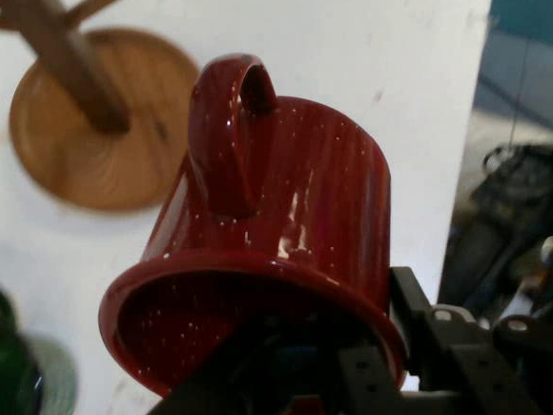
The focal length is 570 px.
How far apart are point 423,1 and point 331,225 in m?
0.372

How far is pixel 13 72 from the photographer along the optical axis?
1.479 ft

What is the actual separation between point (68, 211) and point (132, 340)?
271 millimetres

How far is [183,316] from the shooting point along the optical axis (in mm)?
194

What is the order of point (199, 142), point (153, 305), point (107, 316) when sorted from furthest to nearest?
1. point (153, 305)
2. point (107, 316)
3. point (199, 142)

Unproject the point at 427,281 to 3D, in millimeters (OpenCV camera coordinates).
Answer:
(105, 52, 403)

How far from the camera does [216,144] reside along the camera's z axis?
4.94 inches

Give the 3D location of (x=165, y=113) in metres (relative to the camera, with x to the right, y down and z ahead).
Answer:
(-0.083, -0.070, 0.430)

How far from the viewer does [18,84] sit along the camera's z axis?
16.67 inches

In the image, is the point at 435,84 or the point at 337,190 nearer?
the point at 337,190

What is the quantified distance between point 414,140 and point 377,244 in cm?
28.6

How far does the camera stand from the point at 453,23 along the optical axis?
45.5 centimetres

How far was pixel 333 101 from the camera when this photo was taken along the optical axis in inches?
17.27

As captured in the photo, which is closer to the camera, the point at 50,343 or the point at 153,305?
the point at 153,305

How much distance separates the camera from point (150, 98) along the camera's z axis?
1.418 ft

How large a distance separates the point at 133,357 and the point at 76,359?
0.809ft

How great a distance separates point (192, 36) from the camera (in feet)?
1.498

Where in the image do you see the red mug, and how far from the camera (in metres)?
(269, 229), 0.135 metres
